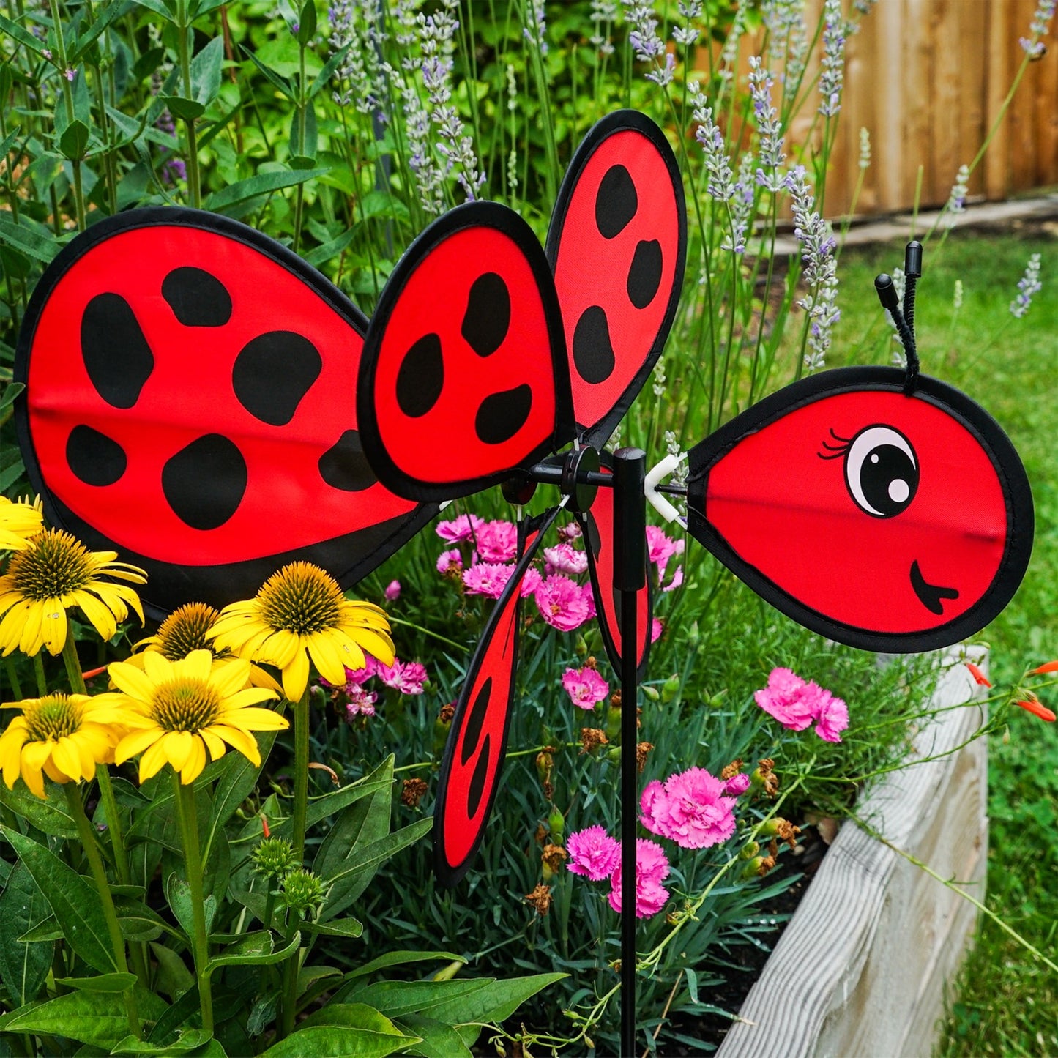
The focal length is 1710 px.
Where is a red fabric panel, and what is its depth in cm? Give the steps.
Position in the image: (848, 539)
Opposite edges: (709, 482), (1005, 542)
Span in the image = sqrt((1005 - 709)^2 + (542 - 482)^2) = 302 px
True span ≈ 12.0 cm
Depth = focal length * true span / span in the image = 1710 * 12.0 / 302 = 67.9 cm
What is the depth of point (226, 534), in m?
0.706
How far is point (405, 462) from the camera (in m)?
0.600
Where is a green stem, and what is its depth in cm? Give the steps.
Position in the image: (196, 892)
Opposite edges: (175, 772), (211, 1034)
Span in the image = sqrt((211 - 175)^2 + (1034 - 772)^2) = 264 px
True span ≈ 9.9 cm
Depth = focal length * true span / span in the image = 1710 * 9.9 / 264 = 64.1 cm
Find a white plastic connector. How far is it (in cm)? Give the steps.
Position in the image: (656, 495)
Opposite edges: (662, 459), (665, 520)
Span in the image = sqrt((665 - 662)^2 + (520 - 459)^2) = 61 px
True span ≈ 2.4 cm
Depth = focal length * true span / span in the image = 1710 * 2.4 / 61 = 67.3 cm
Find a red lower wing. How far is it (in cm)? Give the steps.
Position in the image: (482, 728)
Opposite edges: (444, 884), (535, 518)
Span in the image = sqrt((535 - 444)^2 + (884 - 518)^2) = 377 px
True span ≈ 14.4 cm
Depth = focal length * true span / span in the image = 1710 * 14.4 / 377 = 65.3 cm
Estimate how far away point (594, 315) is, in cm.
72.3
